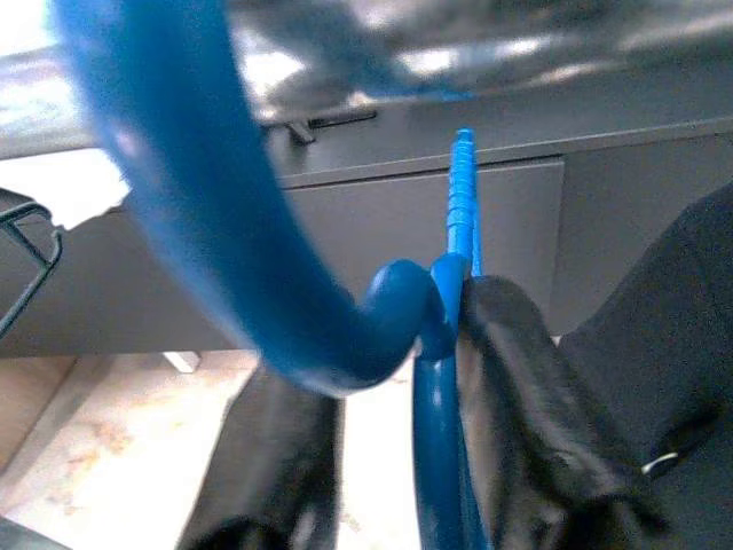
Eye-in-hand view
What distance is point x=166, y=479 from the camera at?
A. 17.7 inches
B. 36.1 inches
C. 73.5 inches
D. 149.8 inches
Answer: B.
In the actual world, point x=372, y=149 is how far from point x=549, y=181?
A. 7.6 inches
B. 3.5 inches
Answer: A.
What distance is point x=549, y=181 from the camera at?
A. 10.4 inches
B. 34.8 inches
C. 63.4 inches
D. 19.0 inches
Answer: D.
